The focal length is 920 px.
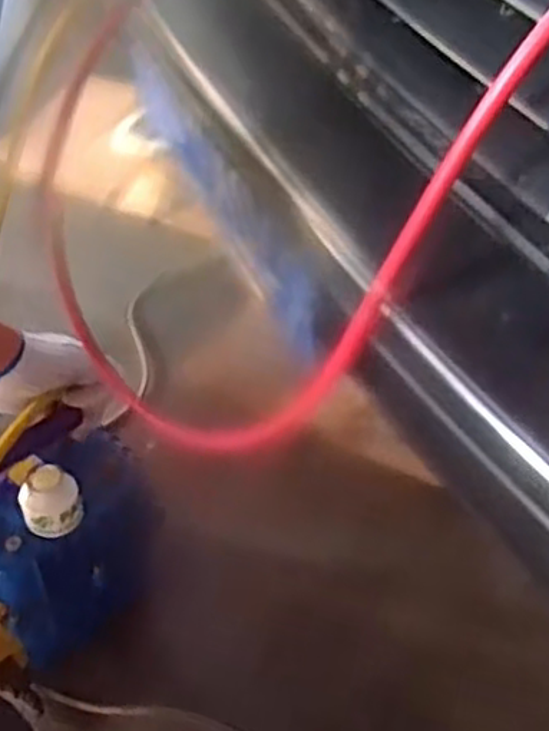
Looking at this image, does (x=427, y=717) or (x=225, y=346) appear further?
(x=225, y=346)

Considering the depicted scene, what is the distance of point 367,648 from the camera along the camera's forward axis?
1.16 m

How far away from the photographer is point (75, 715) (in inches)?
37.62

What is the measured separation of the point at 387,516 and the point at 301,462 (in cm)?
13.0

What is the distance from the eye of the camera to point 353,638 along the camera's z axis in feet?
3.80

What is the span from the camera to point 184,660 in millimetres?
1123

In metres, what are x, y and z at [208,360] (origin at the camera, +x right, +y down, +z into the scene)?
(-0.096, -0.005, 1.313)

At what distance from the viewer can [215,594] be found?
1.13 m

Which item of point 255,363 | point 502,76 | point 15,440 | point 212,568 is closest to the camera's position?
point 502,76

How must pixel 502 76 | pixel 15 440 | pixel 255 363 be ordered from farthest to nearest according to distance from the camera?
pixel 255 363
pixel 15 440
pixel 502 76

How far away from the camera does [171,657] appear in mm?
1118

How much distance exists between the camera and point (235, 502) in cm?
112.6

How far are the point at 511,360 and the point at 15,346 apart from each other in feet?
1.49

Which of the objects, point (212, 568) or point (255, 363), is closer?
point (212, 568)

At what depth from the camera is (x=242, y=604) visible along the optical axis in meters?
1.14

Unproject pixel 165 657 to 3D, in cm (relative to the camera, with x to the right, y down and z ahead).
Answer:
(-13.6, 36.3, 111.6)

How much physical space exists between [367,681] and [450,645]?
0.11 metres

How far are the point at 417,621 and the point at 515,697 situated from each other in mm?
150

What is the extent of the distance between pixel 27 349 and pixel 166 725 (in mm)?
437

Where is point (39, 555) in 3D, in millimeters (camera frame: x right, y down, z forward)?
(-234, 189, 890)

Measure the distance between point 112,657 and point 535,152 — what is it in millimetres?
811

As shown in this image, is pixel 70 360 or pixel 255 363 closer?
pixel 70 360

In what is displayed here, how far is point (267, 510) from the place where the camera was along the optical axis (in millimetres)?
1137
